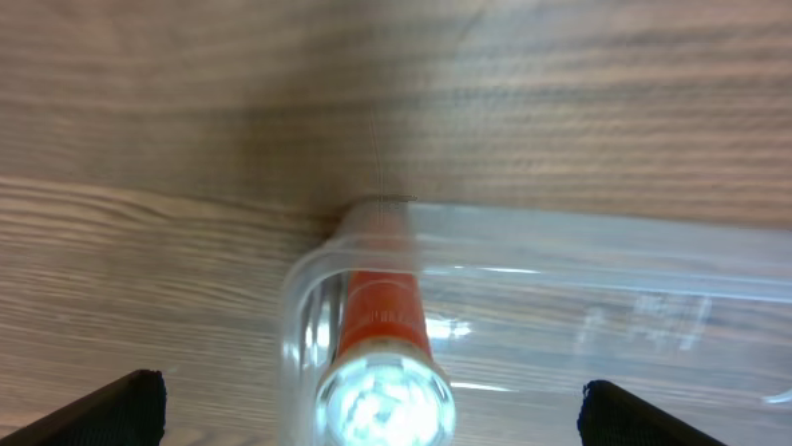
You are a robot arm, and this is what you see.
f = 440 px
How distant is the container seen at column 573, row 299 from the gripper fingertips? ~19 centimeters.
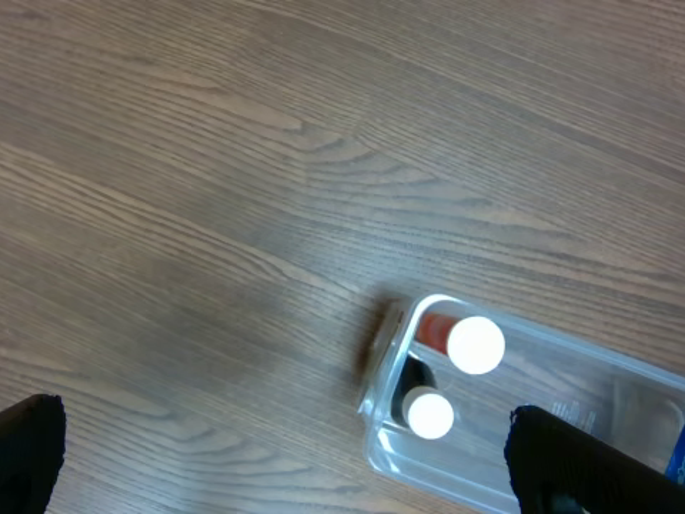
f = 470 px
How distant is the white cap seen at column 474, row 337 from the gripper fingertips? ~22 centimeters.
